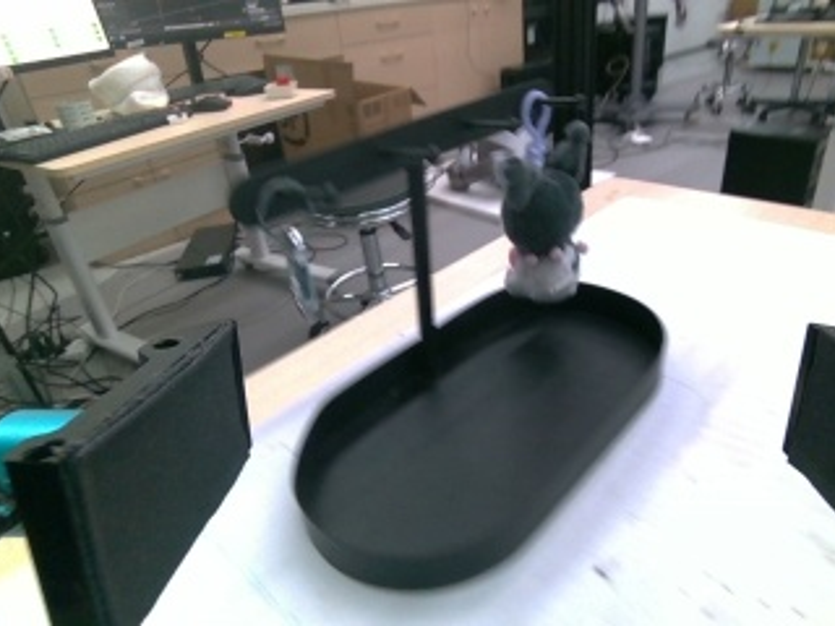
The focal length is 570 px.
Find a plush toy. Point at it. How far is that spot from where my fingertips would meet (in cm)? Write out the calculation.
Where the fingertips would meet: pixel (508, 350), depth ≈ 11.4 cm
Plush toy: pixel (541, 202), depth ≈ 39.4 cm
Ahead = object depth − fingertip depth = 39.4 − 11.4 = 28.0 cm
Right of the fingertips ≈ 4.7 cm
Down from the fingertips ≈ -8.5 cm
Straight-line distance = √(ahead² + right² + down²) = √(28.0² + 4.7² + (-8.5)²) = 29.6 cm
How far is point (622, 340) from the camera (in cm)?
45.2
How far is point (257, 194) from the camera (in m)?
0.256
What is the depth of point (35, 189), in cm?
140.5
